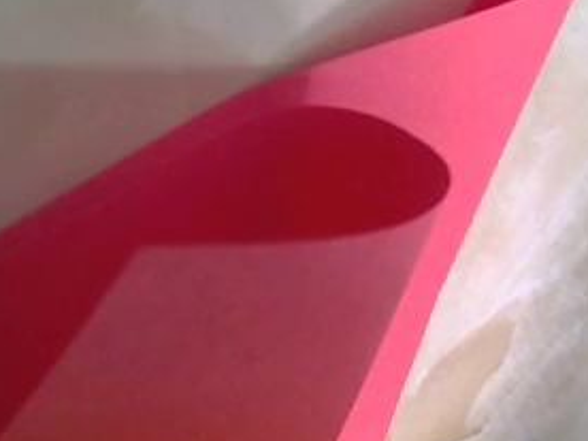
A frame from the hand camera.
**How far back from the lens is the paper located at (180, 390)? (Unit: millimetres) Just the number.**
64

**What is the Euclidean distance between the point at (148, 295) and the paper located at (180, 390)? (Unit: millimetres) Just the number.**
10

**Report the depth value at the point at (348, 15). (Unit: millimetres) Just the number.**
66

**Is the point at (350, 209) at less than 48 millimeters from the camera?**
No.

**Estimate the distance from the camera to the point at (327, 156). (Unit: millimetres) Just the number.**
66

